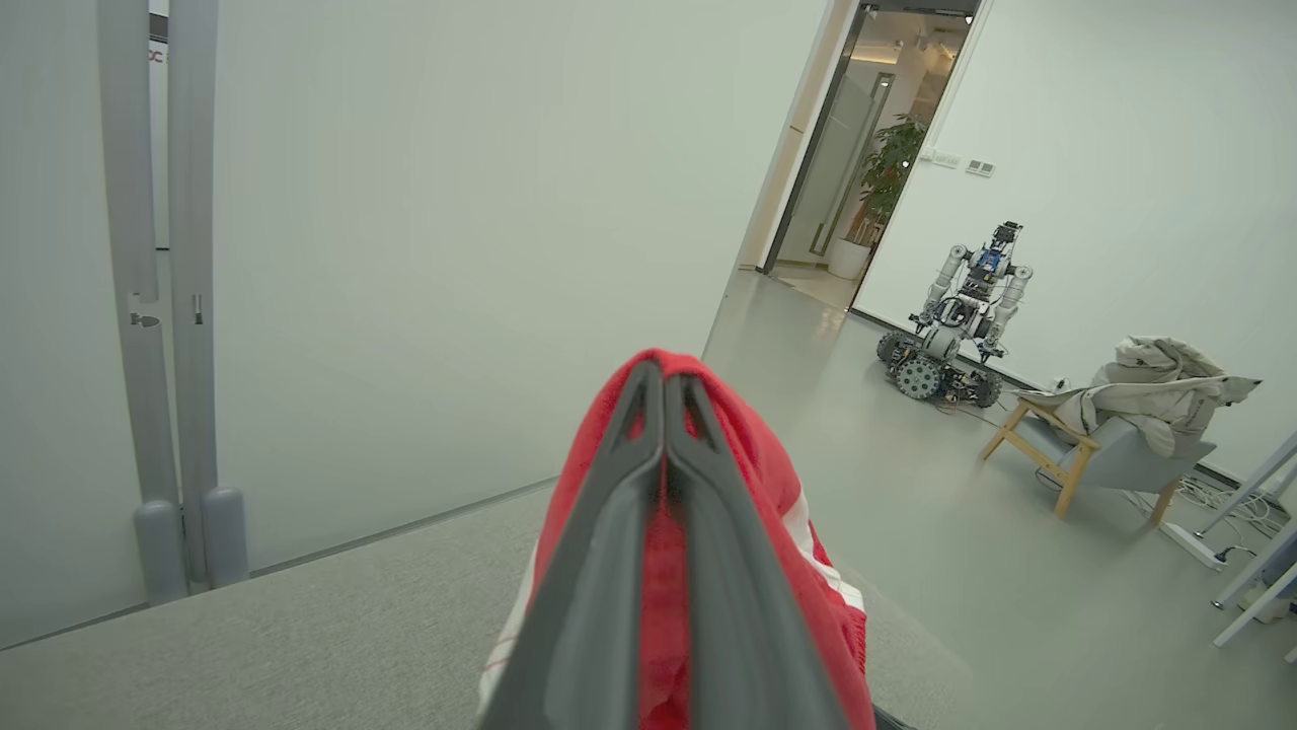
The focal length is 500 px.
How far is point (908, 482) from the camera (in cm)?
187.7
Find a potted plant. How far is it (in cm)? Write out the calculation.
Pixel: (889, 163)
Endpoints: (837, 275), (909, 115)
Apparent size = sqrt((909 - 837)^2 + (275 - 115)^2) = 175 px
True size ≈ 140.1 cm
Distance = focal length * true size / apparent size = 500 * 140.1 / 175 = 400.3 cm
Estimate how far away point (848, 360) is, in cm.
303.2
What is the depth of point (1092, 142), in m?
2.873
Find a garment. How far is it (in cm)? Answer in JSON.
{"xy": [1159, 386], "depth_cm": 172.4}
